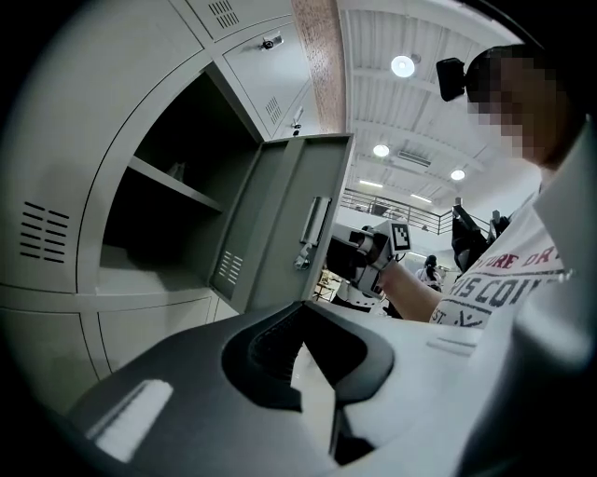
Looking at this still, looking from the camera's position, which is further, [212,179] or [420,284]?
[212,179]

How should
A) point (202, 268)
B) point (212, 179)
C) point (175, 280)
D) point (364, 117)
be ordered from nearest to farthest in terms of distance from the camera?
1. point (175, 280)
2. point (202, 268)
3. point (212, 179)
4. point (364, 117)

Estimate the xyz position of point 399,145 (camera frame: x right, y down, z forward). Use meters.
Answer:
(3.857, -3.503, 4.162)

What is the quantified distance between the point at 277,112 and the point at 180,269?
54.3 cm

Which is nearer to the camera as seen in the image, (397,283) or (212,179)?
(397,283)

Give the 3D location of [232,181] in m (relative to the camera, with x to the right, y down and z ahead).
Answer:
(-0.181, -0.152, 0.349)

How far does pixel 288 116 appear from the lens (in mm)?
406

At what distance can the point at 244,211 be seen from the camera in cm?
31.9

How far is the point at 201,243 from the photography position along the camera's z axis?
13.49 inches

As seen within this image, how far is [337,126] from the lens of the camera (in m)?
2.898

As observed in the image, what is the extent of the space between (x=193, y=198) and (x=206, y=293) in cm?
22.7

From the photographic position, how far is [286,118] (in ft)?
1.319

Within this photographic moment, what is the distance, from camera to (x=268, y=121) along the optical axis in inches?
12.96

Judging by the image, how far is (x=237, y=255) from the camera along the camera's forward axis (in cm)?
30.1

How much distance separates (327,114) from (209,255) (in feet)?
9.593

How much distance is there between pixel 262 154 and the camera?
0.343 metres

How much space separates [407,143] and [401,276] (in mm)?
6303
